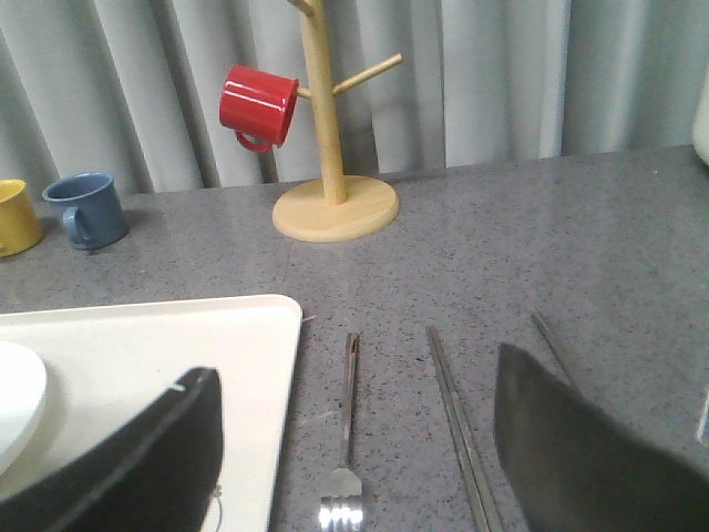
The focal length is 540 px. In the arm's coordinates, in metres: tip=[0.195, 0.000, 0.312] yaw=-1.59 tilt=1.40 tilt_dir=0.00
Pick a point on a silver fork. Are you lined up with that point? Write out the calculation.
Silver fork: at (340, 501)
Where the gripper would land, going straight down: below the picture
Gap right in the picture: about -0.041 m
Gap up in the picture: about 0.120 m
Picture right, in the arm's axes = (cos(yaw), sin(yaw)) = (cos(-1.59), sin(-1.59)) = (-0.019, -1.000)
Picture up, in the arm's axes = (-sin(yaw), cos(yaw)) = (1.000, -0.019)
Move = gap right * picture right + gap up * picture up = -0.041 * (-0.019, -1.000) + 0.120 * (1.000, -0.019) = (0.121, 0.039) m
Target = tip + move = (0.195, 0.000) + (0.121, 0.039) = (0.316, 0.039) m
Length of the move = sqrt(0.121^2 + 0.039^2) = 0.127 m
Lined up (within 0.02 m)? 0.127 >= 0.02, so no
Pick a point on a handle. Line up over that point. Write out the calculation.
Handle: at (352, 337)
Where the gripper would land, going straight down: below the picture
Gap right in the picture: about -0.033 m
Gap up in the picture: about 0.264 m
Picture right, in the arm's axes = (cos(yaw), sin(yaw)) = (cos(-1.59), sin(-1.59)) = (-0.019, -1.000)
Picture up, in the arm's axes = (-sin(yaw), cos(yaw)) = (1.000, -0.019)
Move = gap right * picture right + gap up * picture up = -0.033 * (-0.019, -1.000) + 0.264 * (1.000, -0.019) = (0.265, 0.028) m
Target = tip + move = (0.195, 0.000) + (0.265, 0.028) = (0.460, 0.028) m
Length of the move = sqrt(0.265^2 + 0.028^2) = 0.266 m
Lined up to begin with (within 0.02 m)? 0.266 >= 0.02, so no
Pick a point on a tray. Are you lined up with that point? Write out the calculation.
Tray: at (112, 359)
Where the gripper would land, going straight down: below the picture
Gap right in the picture: about -0.230 m
Gap up in the picture: about 0.259 m
Picture right, in the arm's axes = (cos(yaw), sin(yaw)) = (cos(-1.59), sin(-1.59)) = (-0.019, -1.000)
Picture up, in the arm's axes = (-sin(yaw), cos(yaw)) = (1.000, -0.019)
Move = gap right * picture right + gap up * picture up = -0.230 * (-0.019, -1.000) + 0.259 * (1.000, -0.019) = (0.263, 0.225) m
Target = tip + move = (0.195, 0.000) + (0.263, 0.225) = (0.458, 0.225) m
Length of the move = sqrt(0.263^2 + 0.225^2) = 0.346 m
Lined up (within 0.02 m)? 0.346 >= 0.02, so no
